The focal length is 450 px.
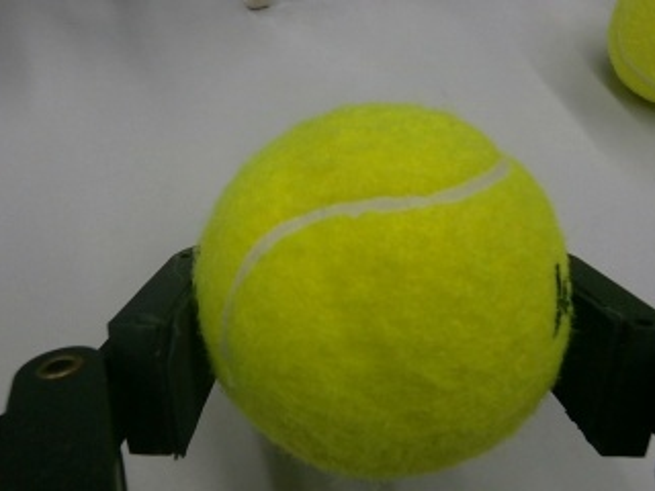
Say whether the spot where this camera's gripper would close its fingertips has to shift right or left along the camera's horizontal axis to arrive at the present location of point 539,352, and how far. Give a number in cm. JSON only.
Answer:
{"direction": "right", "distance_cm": 2.0}

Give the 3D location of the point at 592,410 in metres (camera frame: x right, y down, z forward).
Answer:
(0.045, 0.028, 0.074)

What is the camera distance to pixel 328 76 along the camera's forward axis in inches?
7.30

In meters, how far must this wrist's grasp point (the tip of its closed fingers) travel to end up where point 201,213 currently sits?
0.068

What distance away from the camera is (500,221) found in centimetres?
6.1

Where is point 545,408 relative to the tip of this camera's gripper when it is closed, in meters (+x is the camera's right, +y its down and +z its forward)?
(0.054, 0.042, 0.018)

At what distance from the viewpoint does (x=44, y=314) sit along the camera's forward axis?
0.132 m

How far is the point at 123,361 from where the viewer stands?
68 mm

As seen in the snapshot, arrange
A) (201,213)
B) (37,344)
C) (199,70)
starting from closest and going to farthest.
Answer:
(37,344), (201,213), (199,70)

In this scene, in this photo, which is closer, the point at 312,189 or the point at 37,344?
the point at 312,189

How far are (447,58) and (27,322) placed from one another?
0.188 meters

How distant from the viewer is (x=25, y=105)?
167 millimetres

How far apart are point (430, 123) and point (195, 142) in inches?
4.67

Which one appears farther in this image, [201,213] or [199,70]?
[199,70]

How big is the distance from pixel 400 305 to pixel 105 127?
0.150 m

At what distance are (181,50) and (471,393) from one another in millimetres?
181

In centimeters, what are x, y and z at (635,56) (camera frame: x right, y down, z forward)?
(12.1, -7.5, 17.2)

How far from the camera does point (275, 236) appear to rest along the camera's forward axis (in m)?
0.062

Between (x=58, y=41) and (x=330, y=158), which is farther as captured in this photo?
(x=58, y=41)

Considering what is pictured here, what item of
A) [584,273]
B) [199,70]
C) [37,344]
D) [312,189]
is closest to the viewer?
[312,189]

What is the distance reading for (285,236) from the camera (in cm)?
6.1

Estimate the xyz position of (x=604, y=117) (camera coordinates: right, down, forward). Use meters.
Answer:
(0.118, -0.055, 0.187)

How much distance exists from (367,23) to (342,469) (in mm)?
192

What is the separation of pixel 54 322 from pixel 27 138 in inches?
2.87

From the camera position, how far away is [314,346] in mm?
60

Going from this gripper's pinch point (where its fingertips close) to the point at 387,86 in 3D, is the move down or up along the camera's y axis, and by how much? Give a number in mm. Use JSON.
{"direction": "up", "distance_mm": 73}

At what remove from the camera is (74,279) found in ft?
0.451
